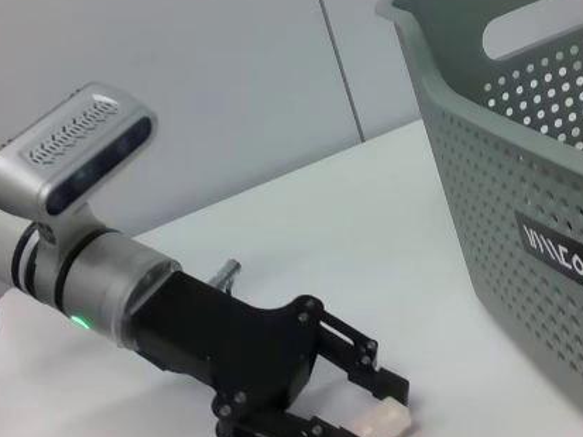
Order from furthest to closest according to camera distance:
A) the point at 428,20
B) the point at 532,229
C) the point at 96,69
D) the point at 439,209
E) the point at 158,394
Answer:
the point at 96,69, the point at 439,209, the point at 158,394, the point at 428,20, the point at 532,229

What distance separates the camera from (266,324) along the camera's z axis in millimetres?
460

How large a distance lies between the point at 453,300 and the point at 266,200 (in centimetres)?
29.0

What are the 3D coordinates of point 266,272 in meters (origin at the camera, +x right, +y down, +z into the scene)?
(-0.020, 0.043, 0.673)

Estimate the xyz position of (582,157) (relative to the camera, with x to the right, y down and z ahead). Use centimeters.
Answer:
(10.5, -2.2, 31.0)

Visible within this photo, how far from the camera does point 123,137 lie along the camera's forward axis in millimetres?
454

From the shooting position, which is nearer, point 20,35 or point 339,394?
point 339,394

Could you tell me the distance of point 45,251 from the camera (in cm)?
48.5

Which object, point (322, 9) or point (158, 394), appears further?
point (322, 9)

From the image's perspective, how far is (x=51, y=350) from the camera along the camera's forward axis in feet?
2.213

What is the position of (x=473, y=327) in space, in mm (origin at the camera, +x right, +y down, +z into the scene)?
(110, 66, 521)

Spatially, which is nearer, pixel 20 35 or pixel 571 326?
pixel 571 326

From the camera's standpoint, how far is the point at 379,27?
837mm

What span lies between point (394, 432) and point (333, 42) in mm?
473

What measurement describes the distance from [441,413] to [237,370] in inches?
4.42

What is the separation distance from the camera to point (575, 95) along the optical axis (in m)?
0.541

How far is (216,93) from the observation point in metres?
0.819

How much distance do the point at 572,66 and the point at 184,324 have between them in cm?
28.9

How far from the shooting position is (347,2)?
82.1cm

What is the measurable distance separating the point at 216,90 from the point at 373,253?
26.5cm

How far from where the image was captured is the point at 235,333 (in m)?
0.455

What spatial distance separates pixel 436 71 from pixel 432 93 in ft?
0.047

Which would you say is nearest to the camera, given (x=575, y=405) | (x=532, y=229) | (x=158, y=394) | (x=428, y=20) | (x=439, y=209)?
(x=532, y=229)
